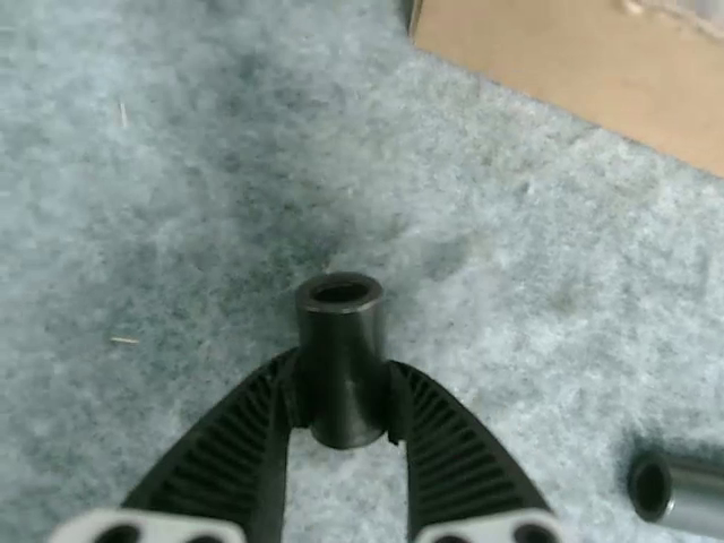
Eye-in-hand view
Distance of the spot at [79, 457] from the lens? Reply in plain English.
Roughly 5.0 in.

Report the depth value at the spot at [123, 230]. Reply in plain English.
Roughly 5.4 in.

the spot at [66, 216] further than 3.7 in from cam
Yes

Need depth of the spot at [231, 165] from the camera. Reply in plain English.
5.7 in or so.

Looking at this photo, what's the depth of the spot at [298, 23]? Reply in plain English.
Around 6.1 in.

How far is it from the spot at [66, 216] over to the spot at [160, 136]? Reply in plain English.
Estimated: 1.3 in.

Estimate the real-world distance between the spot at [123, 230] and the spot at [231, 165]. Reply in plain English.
approx 1.3 in

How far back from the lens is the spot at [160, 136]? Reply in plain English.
Its depth is about 5.7 in.

